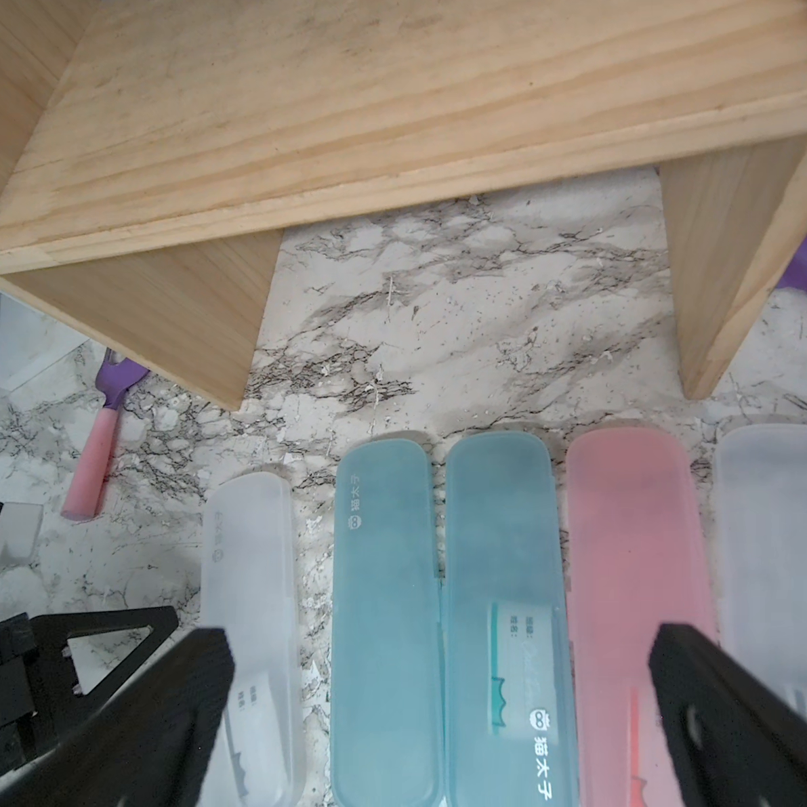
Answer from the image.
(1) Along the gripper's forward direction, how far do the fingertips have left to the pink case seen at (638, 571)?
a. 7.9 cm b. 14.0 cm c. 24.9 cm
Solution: b
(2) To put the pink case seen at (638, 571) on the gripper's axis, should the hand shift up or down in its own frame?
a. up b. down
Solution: b
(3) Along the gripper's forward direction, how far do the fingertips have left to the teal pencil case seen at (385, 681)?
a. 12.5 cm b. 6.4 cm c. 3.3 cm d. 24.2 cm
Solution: a
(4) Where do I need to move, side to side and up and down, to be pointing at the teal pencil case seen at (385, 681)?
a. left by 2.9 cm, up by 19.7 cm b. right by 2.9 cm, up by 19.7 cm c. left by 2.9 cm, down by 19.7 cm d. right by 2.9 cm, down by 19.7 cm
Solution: c
